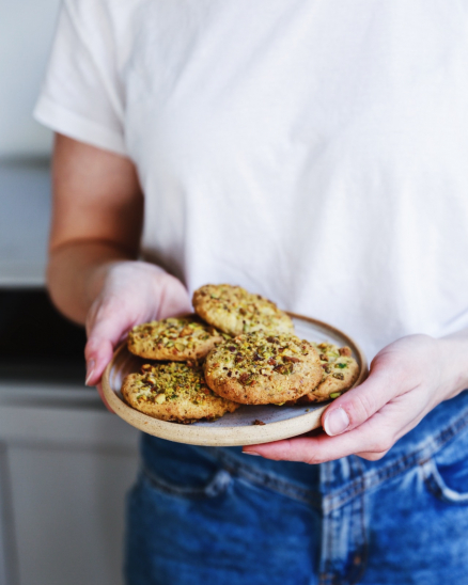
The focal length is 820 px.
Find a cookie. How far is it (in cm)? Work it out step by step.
Pixel: (263, 368)
Edge pixels: (205, 370), (321, 367)
Apparent size = sqrt((321 - 205)**2 + (370 - 367)**2) = 116 px
Real size ~ 8.3 cm
Depth = focal length * real size / apparent size = 820 * 8.3 / 116 = 58.7 cm
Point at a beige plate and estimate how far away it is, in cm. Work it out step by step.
Pixel: (235, 420)
Edge pixels: (120, 415), (363, 379)
Apparent size = sqrt((363 - 120)**2 + (415 - 379)**2) = 246 px
Real size ~ 16.6 cm
Depth = focal length * real size / apparent size = 820 * 16.6 / 246 = 55.3 cm
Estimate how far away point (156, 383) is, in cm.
61.1
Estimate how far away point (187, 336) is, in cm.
65.1
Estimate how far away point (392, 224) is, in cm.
63.5
